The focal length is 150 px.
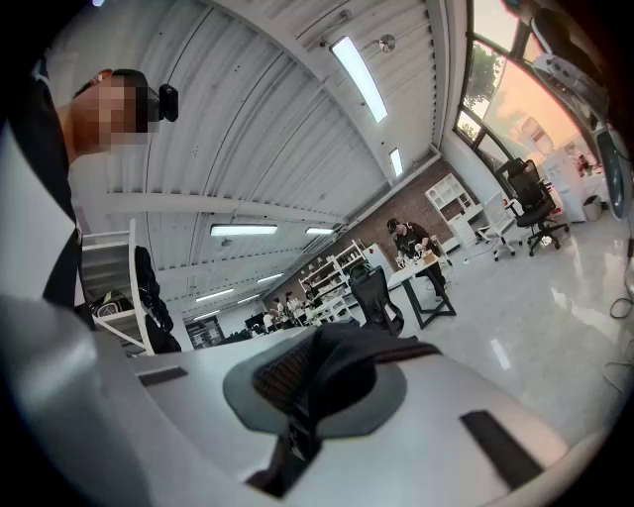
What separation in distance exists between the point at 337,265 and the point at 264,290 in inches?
114.24

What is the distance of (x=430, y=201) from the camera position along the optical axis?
3.968 m

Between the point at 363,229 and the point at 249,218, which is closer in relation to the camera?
the point at 249,218

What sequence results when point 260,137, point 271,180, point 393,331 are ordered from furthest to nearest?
point 271,180, point 260,137, point 393,331

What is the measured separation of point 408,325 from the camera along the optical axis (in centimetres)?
199.9

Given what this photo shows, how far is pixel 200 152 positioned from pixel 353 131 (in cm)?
226.2

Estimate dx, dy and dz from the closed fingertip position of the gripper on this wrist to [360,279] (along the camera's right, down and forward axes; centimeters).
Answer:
(39.0, 20.3, 129.3)

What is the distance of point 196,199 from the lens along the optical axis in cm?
161.6

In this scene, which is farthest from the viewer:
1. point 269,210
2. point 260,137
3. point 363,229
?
point 363,229

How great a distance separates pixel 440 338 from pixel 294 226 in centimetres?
388.1

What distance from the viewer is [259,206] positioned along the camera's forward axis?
8.185 feet

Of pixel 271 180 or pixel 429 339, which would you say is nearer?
pixel 429 339

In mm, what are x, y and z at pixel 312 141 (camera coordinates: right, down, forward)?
(-116, -1677, 1922)

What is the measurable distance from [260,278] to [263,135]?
458.6cm

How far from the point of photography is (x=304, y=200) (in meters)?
3.281

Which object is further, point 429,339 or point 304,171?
point 304,171

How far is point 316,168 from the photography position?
8.331 feet

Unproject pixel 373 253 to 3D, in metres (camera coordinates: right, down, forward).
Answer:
(1.811, 0.026, 4.876)

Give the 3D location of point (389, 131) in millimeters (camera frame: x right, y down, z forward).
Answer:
(1398, -2462, 2349)

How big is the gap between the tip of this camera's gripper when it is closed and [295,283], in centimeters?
534.5

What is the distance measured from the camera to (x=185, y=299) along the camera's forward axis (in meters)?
3.806

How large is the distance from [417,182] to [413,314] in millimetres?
4187

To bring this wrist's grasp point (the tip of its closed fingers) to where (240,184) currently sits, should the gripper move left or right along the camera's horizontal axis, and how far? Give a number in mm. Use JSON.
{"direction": "left", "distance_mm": 1196}

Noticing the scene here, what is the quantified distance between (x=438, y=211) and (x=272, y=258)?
18.203 ft

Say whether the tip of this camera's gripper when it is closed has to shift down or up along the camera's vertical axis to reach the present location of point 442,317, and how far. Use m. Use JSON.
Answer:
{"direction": "down", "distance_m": 0.820}

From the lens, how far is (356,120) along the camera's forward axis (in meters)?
1.657

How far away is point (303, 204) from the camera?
3.405m
